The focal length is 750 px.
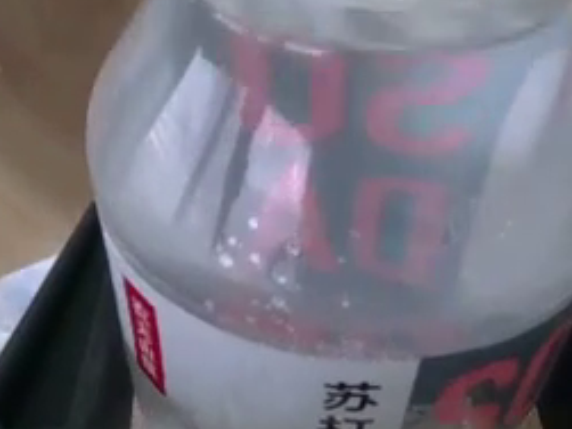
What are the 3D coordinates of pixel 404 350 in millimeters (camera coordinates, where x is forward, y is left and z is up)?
(72, -11, -13)

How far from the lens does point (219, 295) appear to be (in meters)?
0.073

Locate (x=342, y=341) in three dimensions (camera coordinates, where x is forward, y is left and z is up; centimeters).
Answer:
(7.2, -0.6, -1.2)

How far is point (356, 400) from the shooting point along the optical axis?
77mm

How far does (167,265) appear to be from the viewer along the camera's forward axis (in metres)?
0.075

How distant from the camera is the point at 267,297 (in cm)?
7.2

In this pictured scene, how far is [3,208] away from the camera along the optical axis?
0.540 metres

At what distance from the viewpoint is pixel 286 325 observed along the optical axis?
0.072 m

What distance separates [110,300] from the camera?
0.099m

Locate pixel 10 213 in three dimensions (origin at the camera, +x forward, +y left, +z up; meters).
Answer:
(0.535, 0.199, 0.001)

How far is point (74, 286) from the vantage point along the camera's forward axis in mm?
99

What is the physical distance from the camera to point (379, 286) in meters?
0.070
